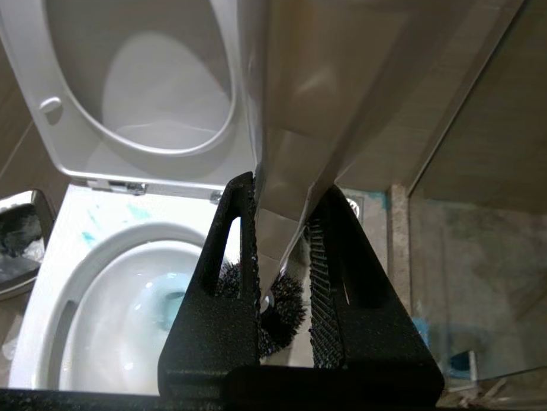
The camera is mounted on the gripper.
**Depth of the surface at x=353, y=191 from the viewer? [mm]**
The surface at x=353, y=191 sits about 1138 mm away.

**Depth-wise, the surface at x=534, y=208 or the surface at x=38, y=89: which comes first?**
It's the surface at x=38, y=89.

**Estimate the distance between the camera and the surface at x=522, y=160. [mm]**
897 mm from the camera.

**Is the surface at x=178, y=37 at less than 200 mm from the camera? True or false?**
False.

